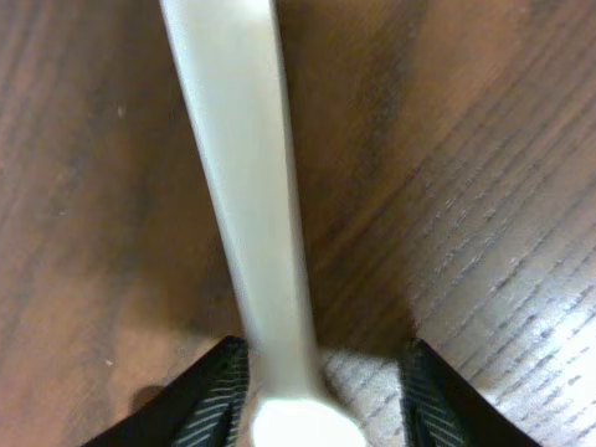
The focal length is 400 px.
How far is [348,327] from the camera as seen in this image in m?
0.096

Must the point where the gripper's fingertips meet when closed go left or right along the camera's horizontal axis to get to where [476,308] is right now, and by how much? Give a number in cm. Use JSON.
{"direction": "right", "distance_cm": 3.4}

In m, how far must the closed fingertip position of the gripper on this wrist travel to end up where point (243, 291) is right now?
0.026

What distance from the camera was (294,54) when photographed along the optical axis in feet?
0.276

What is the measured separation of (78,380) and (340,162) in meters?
0.100

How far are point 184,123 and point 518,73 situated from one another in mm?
71

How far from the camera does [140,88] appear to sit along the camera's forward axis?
0.094 metres

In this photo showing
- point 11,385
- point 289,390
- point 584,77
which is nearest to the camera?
point 584,77

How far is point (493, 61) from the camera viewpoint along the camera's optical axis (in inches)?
2.97

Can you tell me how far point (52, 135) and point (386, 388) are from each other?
0.339 feet

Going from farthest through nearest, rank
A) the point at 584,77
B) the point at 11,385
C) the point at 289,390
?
1. the point at 11,385
2. the point at 289,390
3. the point at 584,77

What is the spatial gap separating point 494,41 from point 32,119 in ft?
0.353

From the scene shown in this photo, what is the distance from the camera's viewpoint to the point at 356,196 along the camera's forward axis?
8.8cm

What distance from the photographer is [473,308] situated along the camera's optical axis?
8.8 cm

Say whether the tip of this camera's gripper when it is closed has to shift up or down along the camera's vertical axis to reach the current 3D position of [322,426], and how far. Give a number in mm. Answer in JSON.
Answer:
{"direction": "down", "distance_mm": 18}

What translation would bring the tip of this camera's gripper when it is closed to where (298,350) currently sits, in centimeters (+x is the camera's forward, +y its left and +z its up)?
(0.2, 0.5, 0.4)

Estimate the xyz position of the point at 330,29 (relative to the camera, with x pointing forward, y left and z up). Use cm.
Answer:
(8.1, -0.7, 4.0)

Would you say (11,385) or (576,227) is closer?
(576,227)

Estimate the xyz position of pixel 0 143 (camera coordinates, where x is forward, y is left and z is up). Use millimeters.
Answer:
(107, 76, 21)

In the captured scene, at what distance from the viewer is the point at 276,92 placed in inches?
3.27

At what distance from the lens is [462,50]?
0.076m

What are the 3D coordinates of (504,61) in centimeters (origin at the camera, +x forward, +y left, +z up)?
(7.5, -4.0, 3.1)

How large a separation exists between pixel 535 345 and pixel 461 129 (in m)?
0.051

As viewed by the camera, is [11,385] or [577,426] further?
[11,385]

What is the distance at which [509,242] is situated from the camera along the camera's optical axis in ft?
0.271

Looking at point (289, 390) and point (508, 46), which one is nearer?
point (508, 46)

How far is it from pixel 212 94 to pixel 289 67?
0.017 metres
